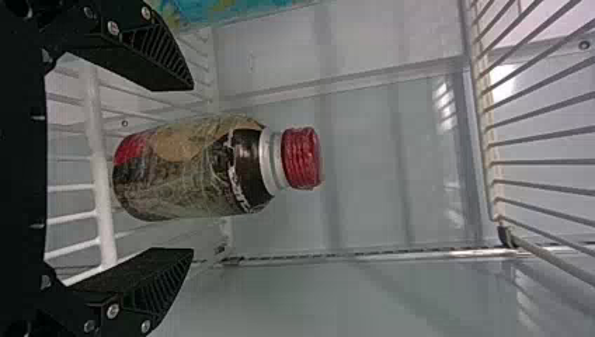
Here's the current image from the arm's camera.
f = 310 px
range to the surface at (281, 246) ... 35 centimeters
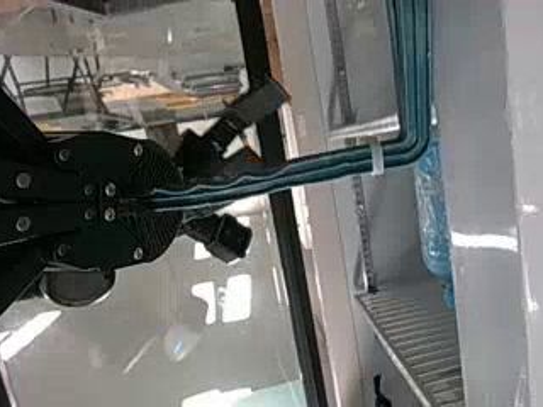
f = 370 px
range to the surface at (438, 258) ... 38 centimeters
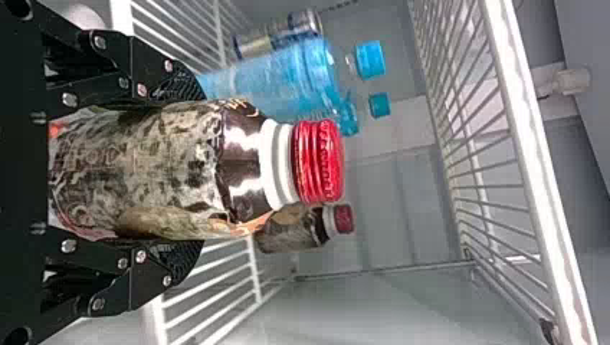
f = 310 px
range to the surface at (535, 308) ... 25 centimeters
